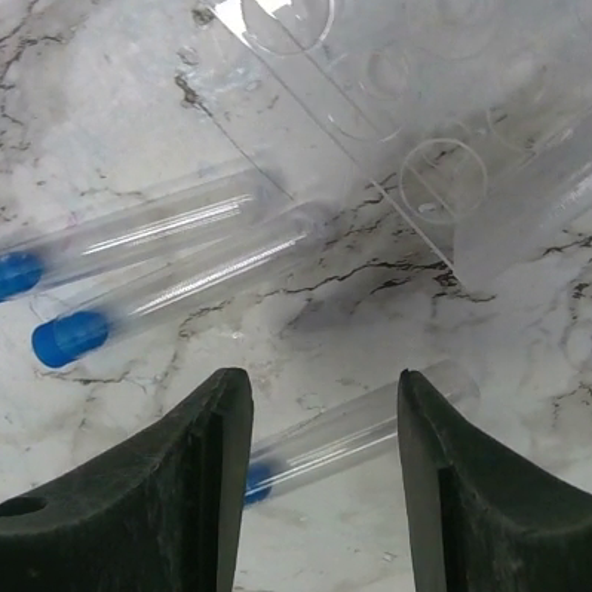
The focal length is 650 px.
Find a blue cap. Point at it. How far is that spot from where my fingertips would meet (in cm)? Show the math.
Where the fingertips would meet: at (322, 385), depth ≈ 14.9 cm
Blue cap: at (71, 336), depth ≈ 16.5 cm
Forward = object depth - fingertip depth = 16.5 - 14.9 = 1.6 cm
Right of the fingertips ≈ -6.5 cm
Down from the fingertips ≈ -1.0 cm
Straight-line distance = sqrt(forward^2 + right^2 + down^2) = sqrt(1.6^2 + (-6.5)^2 + (-1.0)^2) = 6.8 cm
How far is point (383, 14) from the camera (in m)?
0.128
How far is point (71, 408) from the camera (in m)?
0.191
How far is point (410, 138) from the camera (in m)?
0.139
